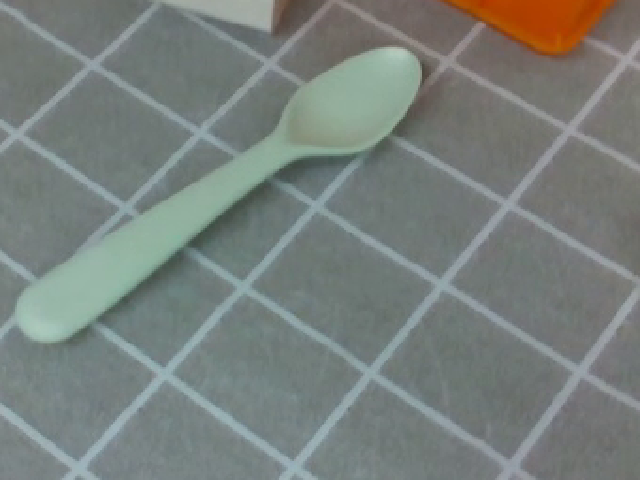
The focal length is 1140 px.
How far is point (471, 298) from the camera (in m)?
0.36
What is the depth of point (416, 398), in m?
0.35
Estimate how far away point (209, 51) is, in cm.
41.3
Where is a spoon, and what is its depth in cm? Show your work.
Pixel: (352, 106)
Edges: (18, 317), (419, 64)
Size in the image = √((419 - 18)² + (317 - 64)²) = 474 px
Actual size ≈ 16.3 cm
Depth = focal length × actual size / size in the image = 1140 × 16.3 / 474 = 39.2 cm
